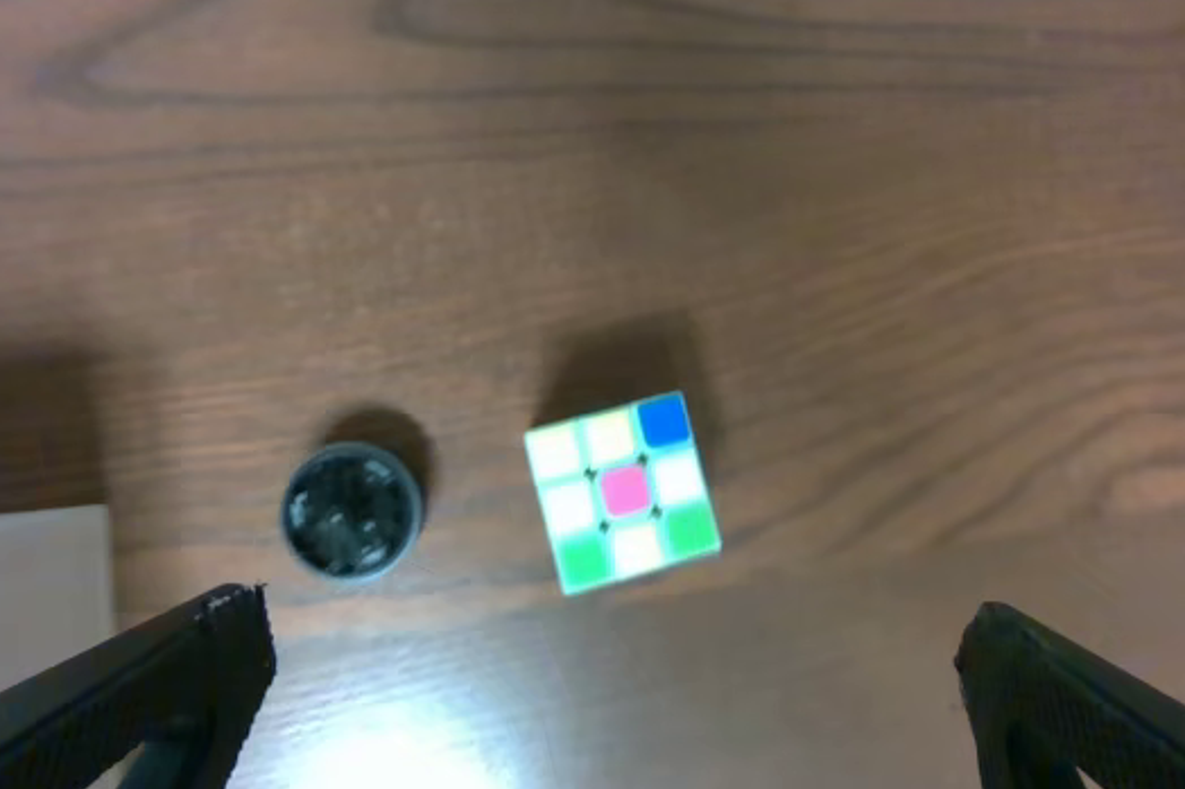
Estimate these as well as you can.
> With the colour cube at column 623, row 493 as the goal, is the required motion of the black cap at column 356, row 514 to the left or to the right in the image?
right
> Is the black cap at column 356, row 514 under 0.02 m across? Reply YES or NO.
NO
